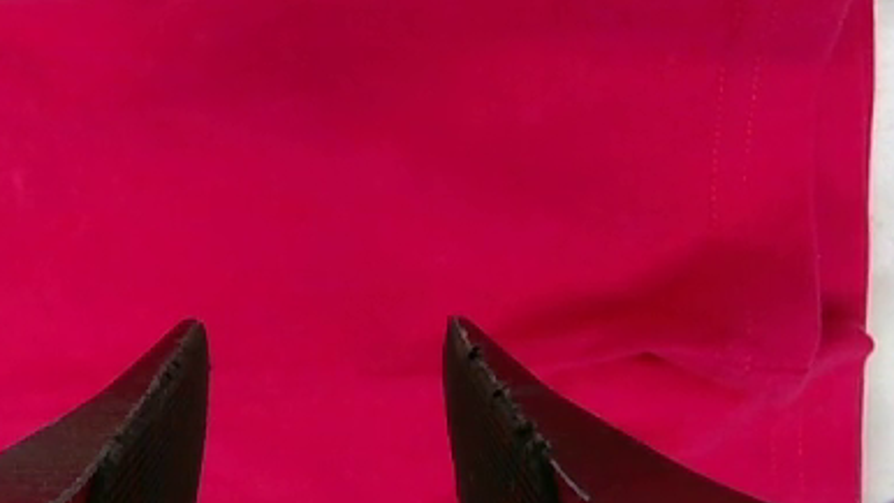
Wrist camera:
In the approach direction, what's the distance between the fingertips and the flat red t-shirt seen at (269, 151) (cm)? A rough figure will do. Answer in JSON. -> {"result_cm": 7}
